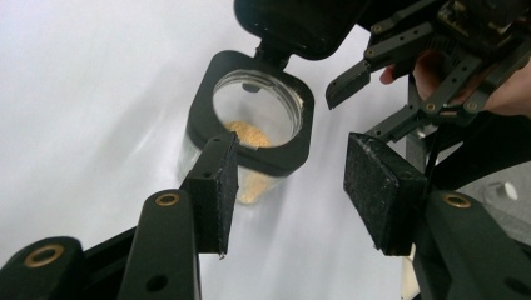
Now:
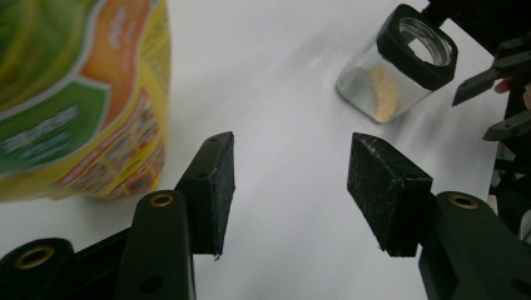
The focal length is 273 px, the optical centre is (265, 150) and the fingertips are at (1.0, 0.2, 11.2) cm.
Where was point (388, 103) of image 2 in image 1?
[252, 185]
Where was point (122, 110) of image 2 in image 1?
out of view
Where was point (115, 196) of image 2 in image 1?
out of view
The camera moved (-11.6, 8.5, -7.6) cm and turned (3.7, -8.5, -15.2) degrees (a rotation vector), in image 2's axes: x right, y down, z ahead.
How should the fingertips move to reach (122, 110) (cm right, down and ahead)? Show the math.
Match in image 1: out of view, so can't triangulate
Estimated depth ≈ 10.2 cm
Right of the camera = (x − centre x) × depth / focal length = (122 − 265) × 10.2 / 273 = -5.3 cm
Down from the camera = (y − centre y) × depth / focal length = (110 − 150) × 10.2 / 273 = -1.5 cm
From the fingertips = (right, down, depth) − fingertips = (-5.3, -1.5, 10.2) − (1.0, 0.2, 11.2) = (-6.3, -1.7, -1.0) cm
Would the fingertips close on that exact spot? no
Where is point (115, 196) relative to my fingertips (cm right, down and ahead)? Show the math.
Match in image 1: out of view, so can't triangulate
Estimated depth ≈ 17.3 cm
Right of the camera = (x − centre x) × depth / focal length = (115 − 265) × 17.3 / 273 = -9.5 cm
Down from the camera = (y − centre y) × depth / focal length = (196 − 150) × 17.3 / 273 = 2.9 cm
From the fingertips = (right, down, depth) − fingertips = (-9.5, 2.9, 17.3) − (1.0, 0.2, 11.2) = (-10.5, 2.7, 6.1) cm
Would the fingertips close on that exact spot? no
